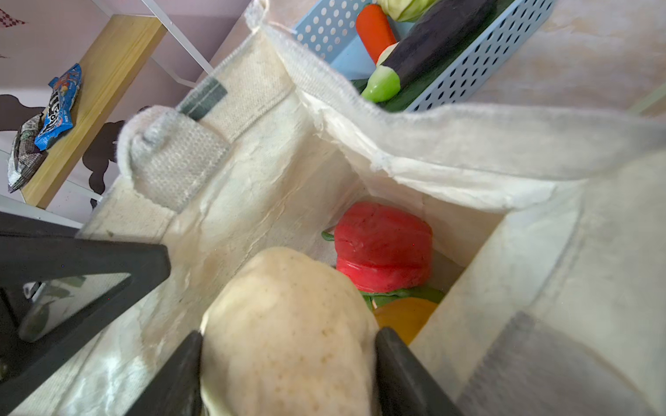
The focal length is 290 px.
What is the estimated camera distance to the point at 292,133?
0.14m

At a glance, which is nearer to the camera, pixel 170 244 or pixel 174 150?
pixel 174 150

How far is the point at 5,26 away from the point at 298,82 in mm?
568

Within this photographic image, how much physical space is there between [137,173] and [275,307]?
7.9 centimetres

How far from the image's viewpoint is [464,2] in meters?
0.27

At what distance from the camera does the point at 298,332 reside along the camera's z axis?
3.09 inches

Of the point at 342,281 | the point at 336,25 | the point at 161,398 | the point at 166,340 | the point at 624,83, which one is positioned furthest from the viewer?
the point at 336,25

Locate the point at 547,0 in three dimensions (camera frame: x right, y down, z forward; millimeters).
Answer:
(208, -193, 306)

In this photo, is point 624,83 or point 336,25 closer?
point 624,83

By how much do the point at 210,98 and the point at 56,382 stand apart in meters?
0.14

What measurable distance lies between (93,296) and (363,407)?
0.398 ft

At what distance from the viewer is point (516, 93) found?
1.063 feet

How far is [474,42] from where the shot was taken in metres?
0.26

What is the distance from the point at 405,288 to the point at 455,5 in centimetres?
23.4

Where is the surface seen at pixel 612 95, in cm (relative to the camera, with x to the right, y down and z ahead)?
(24.7, -9.7, 29.6)

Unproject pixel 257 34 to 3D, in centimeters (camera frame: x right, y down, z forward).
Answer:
(-2.9, -6.2, 10.3)

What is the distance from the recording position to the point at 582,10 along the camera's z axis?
0.33 m

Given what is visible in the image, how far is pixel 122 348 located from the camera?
0.14m

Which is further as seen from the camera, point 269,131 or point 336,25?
point 336,25

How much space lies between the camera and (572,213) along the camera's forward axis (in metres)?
0.09

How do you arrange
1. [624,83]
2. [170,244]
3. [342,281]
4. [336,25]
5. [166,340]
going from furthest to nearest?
[336,25] > [624,83] > [166,340] > [170,244] > [342,281]

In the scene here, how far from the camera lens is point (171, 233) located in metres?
0.13

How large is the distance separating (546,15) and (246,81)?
0.36 metres
